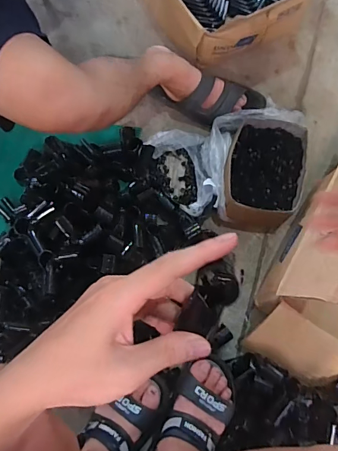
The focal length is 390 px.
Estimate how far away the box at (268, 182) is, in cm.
84.7
